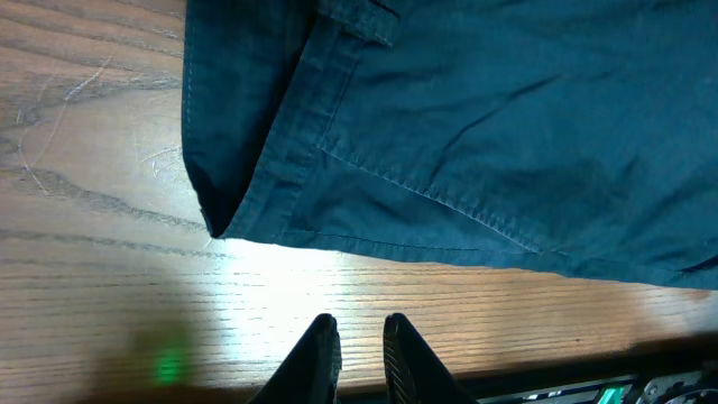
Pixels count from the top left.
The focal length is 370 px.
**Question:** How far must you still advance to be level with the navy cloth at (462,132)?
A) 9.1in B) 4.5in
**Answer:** B) 4.5in

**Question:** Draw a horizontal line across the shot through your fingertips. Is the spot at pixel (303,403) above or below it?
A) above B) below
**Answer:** B) below

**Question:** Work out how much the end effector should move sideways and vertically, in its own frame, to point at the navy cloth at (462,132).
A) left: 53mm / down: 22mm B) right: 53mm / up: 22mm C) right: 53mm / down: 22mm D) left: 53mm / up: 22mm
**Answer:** B) right: 53mm / up: 22mm

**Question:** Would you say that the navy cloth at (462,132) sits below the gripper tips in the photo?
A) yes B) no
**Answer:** B) no

